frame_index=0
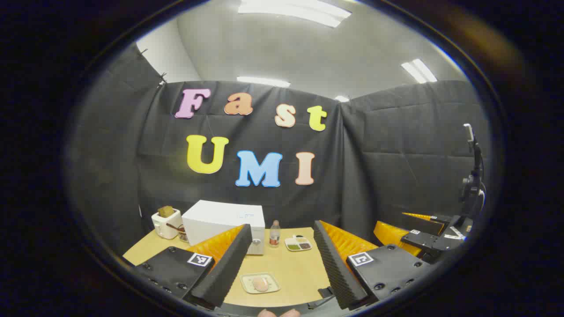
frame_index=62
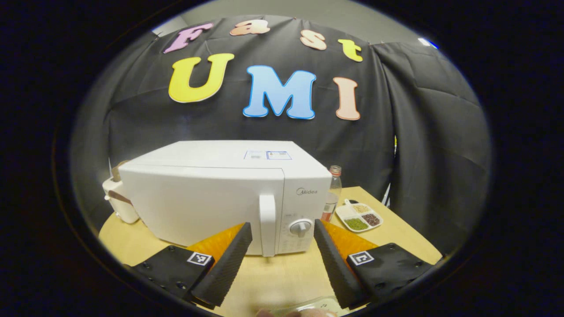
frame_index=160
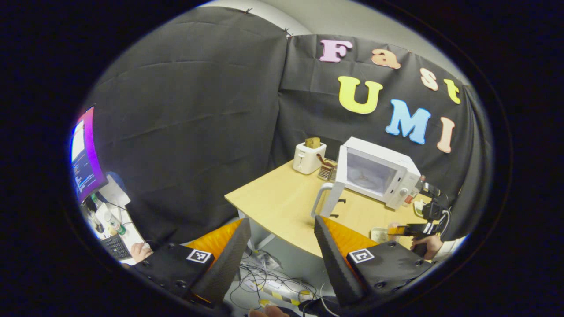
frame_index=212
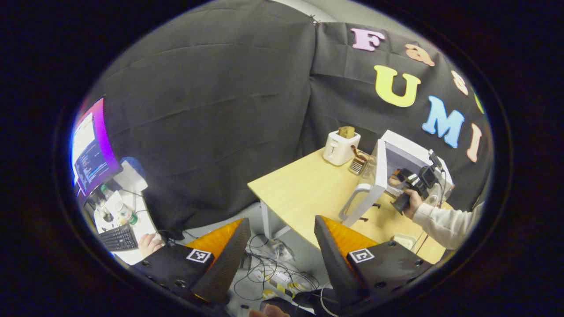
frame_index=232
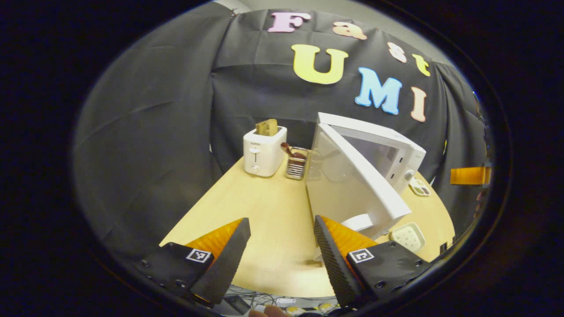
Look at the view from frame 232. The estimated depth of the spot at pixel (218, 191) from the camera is 43.9 cm.
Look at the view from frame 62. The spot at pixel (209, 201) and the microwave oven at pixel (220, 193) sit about 2.8 cm from each other.
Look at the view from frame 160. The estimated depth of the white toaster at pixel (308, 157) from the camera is 79.8 cm.
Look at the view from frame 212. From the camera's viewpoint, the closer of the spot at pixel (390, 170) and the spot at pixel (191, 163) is the spot at pixel (390, 170).
